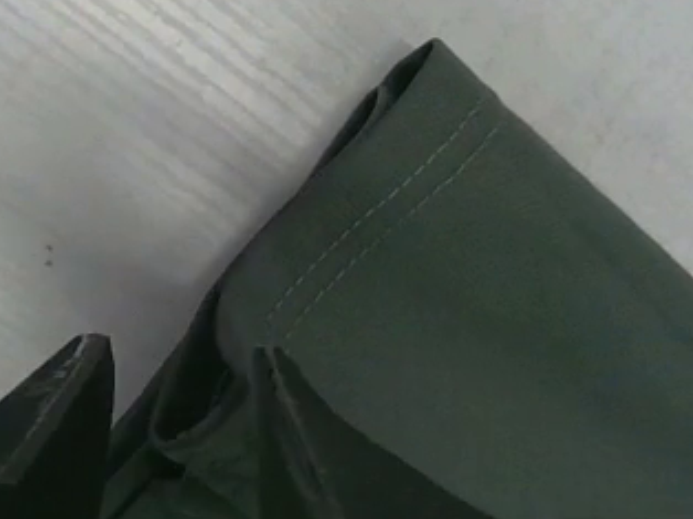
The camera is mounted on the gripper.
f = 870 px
Input: quick q: point (539, 460) under 100 mm from the cam?
A. No
B. Yes
Output: A
Input: quick q: point (614, 268) under 310 mm from the cam?
A. Yes
B. No
Output: A
Input: quick q: point (137, 398) under 100 mm from the cam?
A. Yes
B. No
Output: B
Input: quick q: point (561, 1) under 400 mm from the cam?
A. No
B. Yes
Output: B
Input: quick q: point (168, 208) under 270 mm from the cam?
A. No
B. Yes
Output: B
